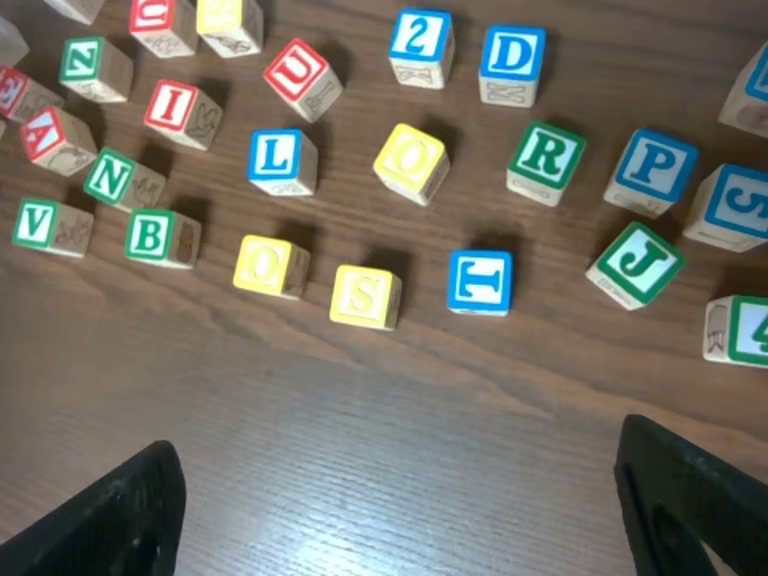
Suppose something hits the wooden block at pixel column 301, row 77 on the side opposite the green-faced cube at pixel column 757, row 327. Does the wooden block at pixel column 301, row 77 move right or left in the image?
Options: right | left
right
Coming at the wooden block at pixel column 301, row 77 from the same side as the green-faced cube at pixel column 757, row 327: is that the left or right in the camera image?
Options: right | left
right
